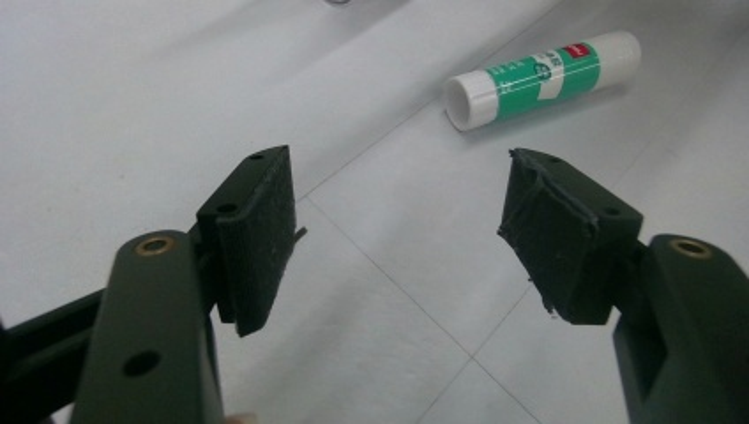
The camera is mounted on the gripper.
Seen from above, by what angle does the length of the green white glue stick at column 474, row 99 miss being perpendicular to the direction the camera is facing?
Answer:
18°
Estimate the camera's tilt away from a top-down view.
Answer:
29°
